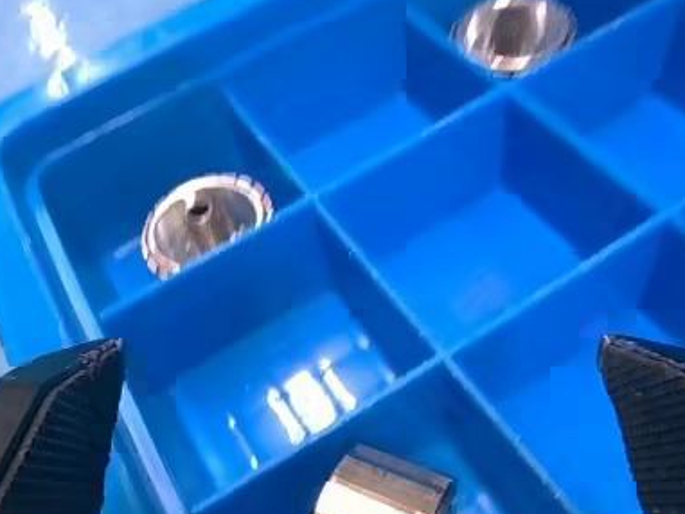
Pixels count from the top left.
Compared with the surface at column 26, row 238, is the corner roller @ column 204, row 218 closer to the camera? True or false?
false
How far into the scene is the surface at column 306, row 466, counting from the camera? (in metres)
I'd estimate 0.132m.
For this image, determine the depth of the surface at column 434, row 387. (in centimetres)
Roughly 13.9cm.
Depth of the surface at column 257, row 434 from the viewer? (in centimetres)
16.3cm from the camera.
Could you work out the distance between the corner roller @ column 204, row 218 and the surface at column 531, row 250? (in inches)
I get 3.2in.
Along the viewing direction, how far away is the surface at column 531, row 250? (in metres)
I'd say 0.184m.
